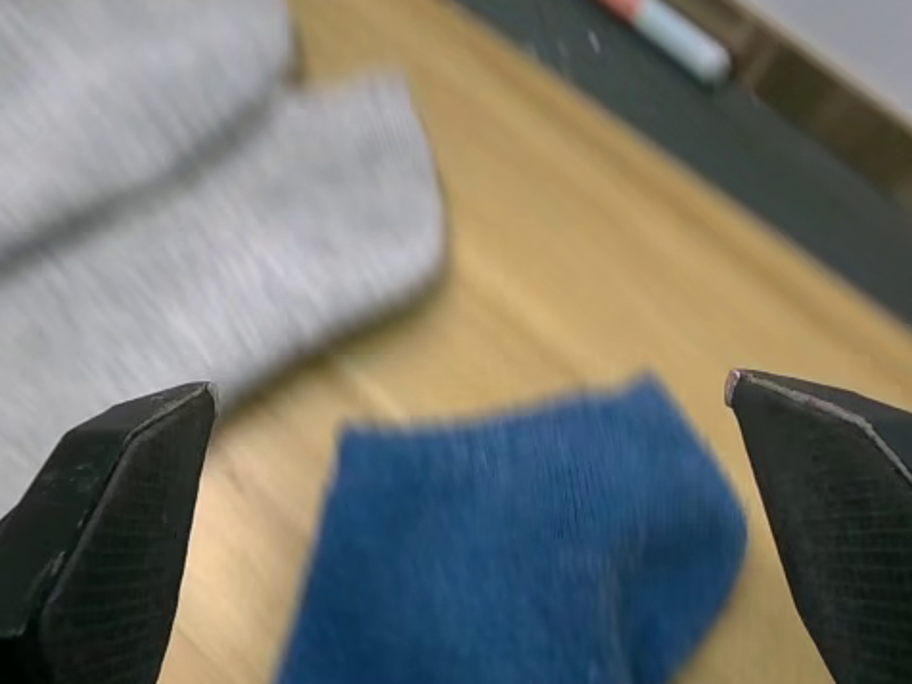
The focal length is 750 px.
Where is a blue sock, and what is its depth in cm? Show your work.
Location: (508, 592)
Endpoints: (307, 580), (734, 580)
Span in pixels = 734 - 307 = 427 px
Actual span: about 8.9 cm
Depth = focal length * actual span / span in pixels = 750 * 8.9 / 427 = 15.6 cm
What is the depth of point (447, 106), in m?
0.214
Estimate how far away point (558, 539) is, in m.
0.157
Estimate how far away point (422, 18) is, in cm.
22.9
